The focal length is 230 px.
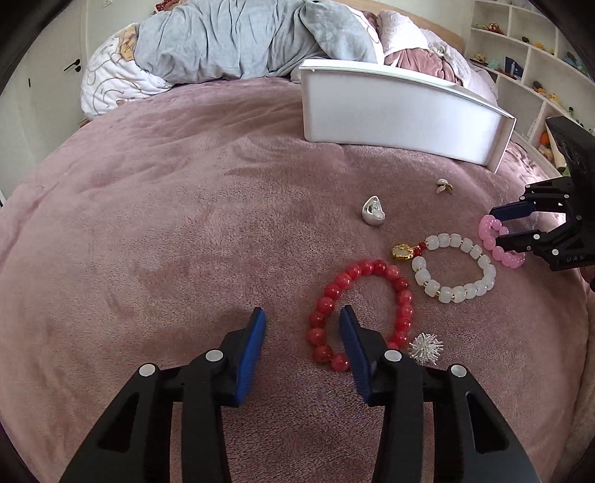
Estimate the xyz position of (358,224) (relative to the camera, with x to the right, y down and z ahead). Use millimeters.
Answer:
(43, -24, 164)

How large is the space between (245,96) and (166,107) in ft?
0.658

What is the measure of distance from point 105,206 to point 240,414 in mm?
233

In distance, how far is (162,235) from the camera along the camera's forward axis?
0.151 meters

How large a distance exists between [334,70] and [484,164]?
25.7cm

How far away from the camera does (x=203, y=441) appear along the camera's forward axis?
4.0 centimetres

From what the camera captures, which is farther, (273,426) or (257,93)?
(257,93)

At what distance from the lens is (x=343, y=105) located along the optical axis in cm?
21.2

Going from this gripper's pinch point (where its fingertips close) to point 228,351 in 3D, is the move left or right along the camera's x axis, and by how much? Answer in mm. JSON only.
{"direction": "left", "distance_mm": 27}

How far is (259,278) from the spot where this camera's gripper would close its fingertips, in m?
0.032

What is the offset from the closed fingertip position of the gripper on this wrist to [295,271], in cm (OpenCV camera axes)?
(-0.2, -2.6, 0.7)

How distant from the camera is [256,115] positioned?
1.093ft

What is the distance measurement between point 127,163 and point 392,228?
0.337m

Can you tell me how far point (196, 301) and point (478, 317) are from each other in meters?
0.178

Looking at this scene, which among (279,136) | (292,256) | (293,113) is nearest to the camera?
(292,256)

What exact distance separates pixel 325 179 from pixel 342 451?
0.202m

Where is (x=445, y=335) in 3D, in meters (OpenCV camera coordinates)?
(0.087, 0.047, 0.111)

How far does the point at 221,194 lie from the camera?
0.184m

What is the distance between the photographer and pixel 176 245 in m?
0.146

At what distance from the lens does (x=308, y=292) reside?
0.129 metres

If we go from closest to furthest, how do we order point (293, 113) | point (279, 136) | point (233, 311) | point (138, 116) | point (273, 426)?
point (273, 426) < point (233, 311) < point (279, 136) < point (293, 113) < point (138, 116)

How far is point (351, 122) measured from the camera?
0.229m

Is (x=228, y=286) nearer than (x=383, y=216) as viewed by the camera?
Yes

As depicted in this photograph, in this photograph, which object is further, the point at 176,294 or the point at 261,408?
the point at 176,294

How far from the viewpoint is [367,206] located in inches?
6.81

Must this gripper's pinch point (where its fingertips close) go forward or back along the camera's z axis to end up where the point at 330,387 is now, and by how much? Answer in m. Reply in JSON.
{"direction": "back", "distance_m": 0.033}

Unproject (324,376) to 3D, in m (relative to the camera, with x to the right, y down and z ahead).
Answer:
(0.012, 0.059, 0.101)
